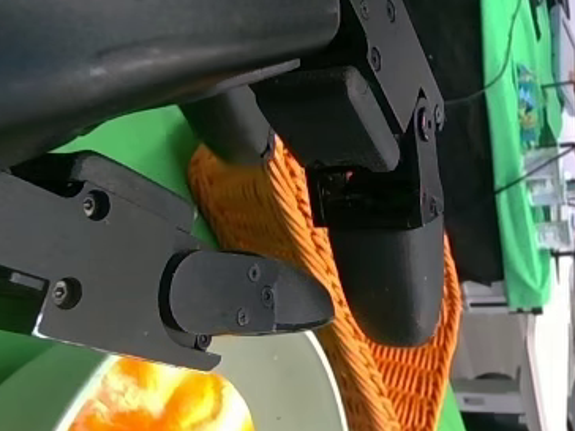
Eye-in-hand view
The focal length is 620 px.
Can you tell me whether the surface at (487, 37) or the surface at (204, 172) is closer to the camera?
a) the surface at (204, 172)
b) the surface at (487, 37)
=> a) the surface at (204, 172)
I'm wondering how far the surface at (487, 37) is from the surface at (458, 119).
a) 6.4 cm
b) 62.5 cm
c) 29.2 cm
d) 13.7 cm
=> d) 13.7 cm
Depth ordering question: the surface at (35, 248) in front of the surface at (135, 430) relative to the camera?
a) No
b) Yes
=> b) Yes
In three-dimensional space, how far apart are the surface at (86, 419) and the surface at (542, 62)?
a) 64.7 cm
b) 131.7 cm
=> b) 131.7 cm
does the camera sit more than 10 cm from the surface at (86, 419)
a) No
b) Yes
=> b) Yes
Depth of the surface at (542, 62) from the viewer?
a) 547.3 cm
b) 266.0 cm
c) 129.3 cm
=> c) 129.3 cm
